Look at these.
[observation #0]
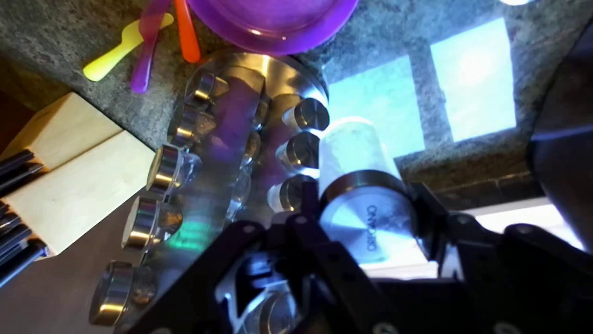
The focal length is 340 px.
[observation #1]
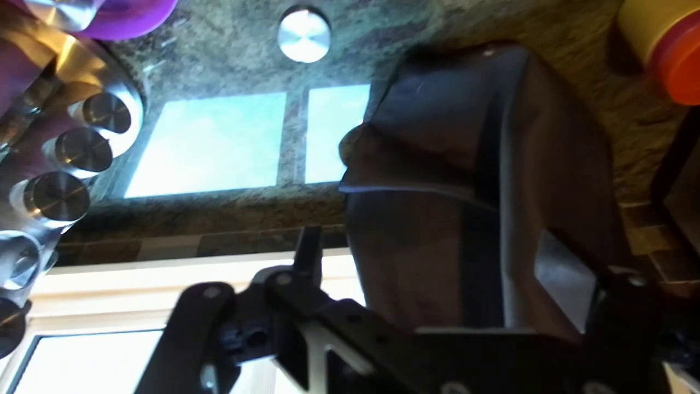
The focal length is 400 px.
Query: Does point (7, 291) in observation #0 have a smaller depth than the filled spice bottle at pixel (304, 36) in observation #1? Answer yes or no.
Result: no
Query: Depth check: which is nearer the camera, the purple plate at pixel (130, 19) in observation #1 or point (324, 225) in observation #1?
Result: the purple plate at pixel (130, 19) in observation #1
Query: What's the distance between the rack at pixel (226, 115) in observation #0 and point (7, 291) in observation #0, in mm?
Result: 404 mm
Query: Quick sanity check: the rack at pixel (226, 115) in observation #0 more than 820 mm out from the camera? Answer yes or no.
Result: no
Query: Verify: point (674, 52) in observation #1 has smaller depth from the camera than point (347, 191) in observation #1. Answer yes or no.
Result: yes
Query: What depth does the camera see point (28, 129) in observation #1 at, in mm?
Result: 371 mm
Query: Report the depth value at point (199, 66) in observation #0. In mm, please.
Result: 425 mm
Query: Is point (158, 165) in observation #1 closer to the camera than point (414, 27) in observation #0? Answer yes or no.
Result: no
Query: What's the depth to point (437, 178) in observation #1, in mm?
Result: 476 mm
